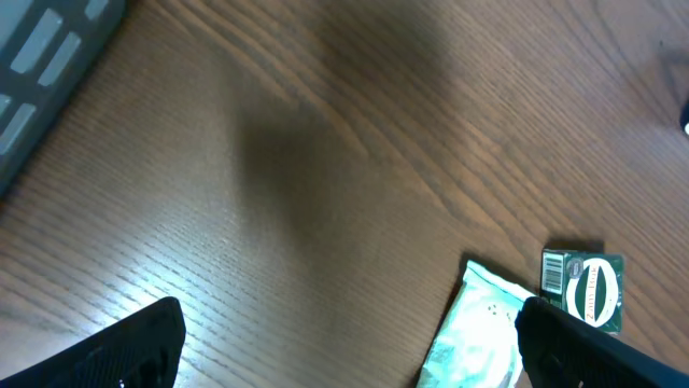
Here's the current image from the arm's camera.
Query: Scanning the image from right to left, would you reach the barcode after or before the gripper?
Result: before
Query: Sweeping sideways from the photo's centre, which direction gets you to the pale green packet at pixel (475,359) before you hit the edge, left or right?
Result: right
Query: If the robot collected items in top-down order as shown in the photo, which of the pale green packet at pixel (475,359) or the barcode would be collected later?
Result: the pale green packet
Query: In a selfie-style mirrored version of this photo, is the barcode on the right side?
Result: no
